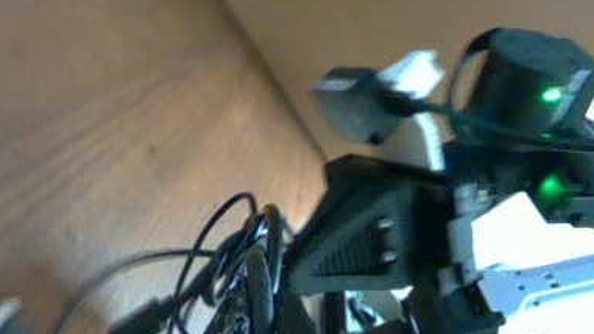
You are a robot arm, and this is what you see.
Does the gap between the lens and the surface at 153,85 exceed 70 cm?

no

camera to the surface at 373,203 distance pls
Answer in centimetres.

28.1 cm

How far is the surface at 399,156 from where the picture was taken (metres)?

0.294 m

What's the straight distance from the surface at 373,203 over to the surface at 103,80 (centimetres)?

25.2 cm

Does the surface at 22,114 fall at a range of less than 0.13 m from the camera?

no

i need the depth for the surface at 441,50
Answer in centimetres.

92.8 cm

